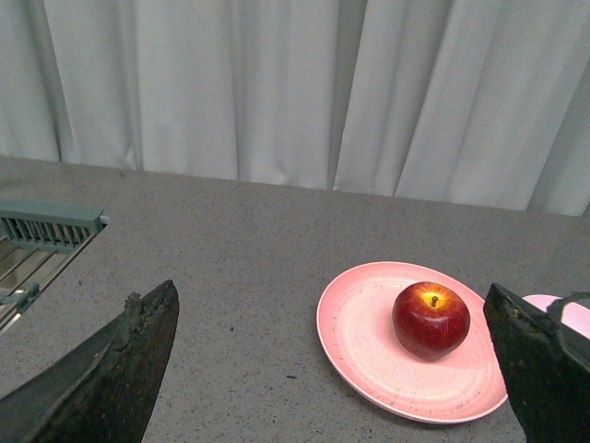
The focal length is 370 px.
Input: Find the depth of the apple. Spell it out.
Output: thirty-eight centimetres
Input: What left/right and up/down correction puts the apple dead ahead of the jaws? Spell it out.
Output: right: thirteen centimetres and down: twenty-one centimetres
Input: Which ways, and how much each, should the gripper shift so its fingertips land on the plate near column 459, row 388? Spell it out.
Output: right: seventeen centimetres, down: twenty-eight centimetres and forward: seventeen centimetres
